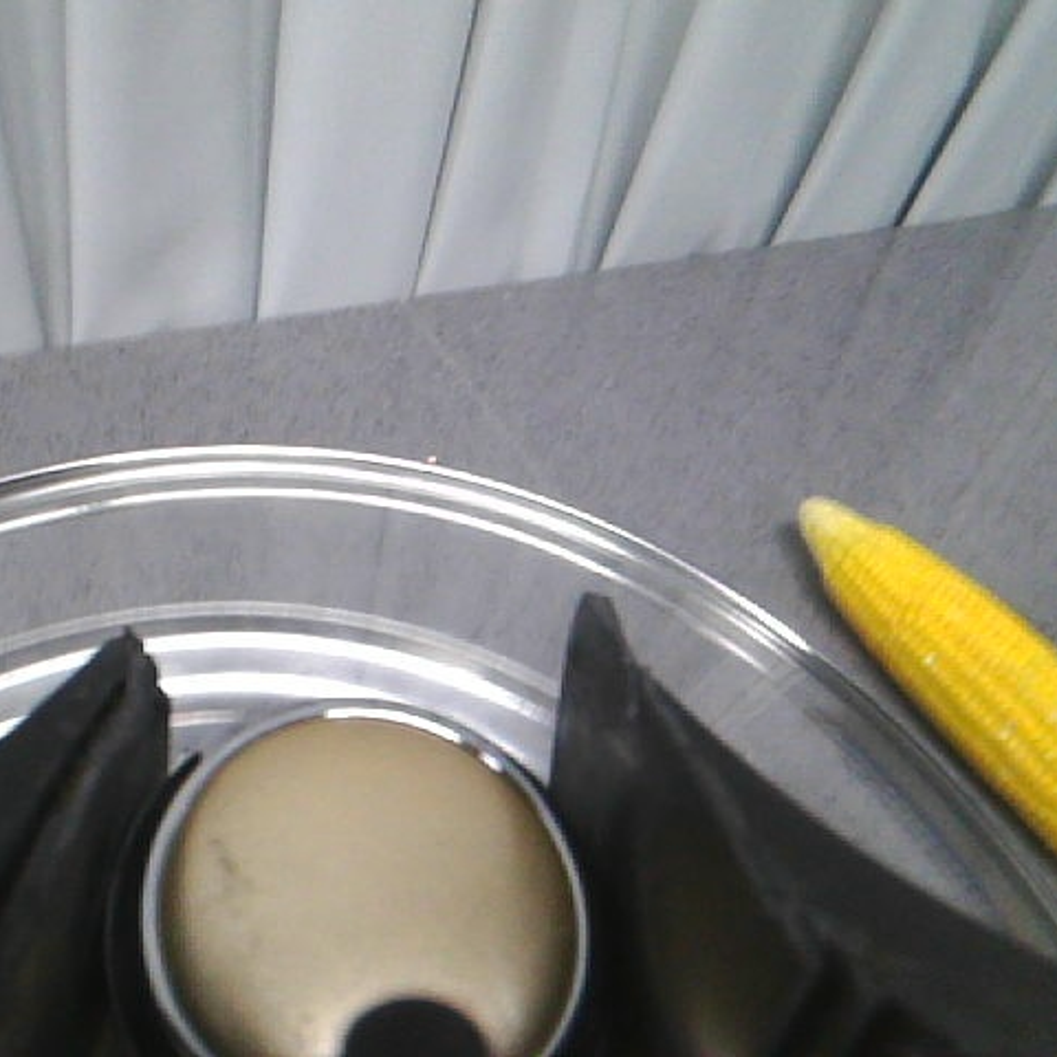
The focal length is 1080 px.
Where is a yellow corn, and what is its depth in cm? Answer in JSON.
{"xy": [987, 677], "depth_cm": 39.1}
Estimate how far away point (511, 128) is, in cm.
54.8
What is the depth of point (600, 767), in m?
0.111
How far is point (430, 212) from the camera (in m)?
0.567
